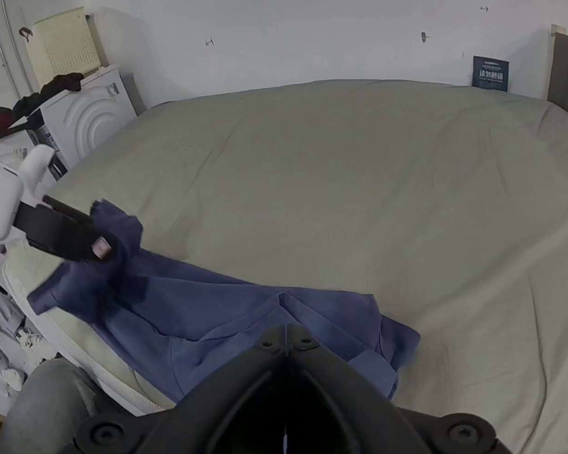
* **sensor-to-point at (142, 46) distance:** 112.9 cm
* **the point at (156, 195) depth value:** 53.8 cm
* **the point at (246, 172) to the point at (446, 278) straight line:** 40.9 cm
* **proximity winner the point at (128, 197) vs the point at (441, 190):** the point at (441, 190)
